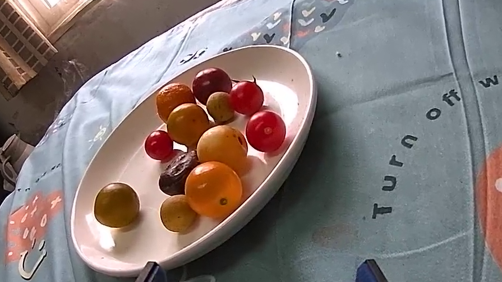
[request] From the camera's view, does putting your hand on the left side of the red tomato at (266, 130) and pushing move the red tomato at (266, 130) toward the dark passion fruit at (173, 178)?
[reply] no
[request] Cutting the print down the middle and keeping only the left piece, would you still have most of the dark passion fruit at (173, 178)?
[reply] yes
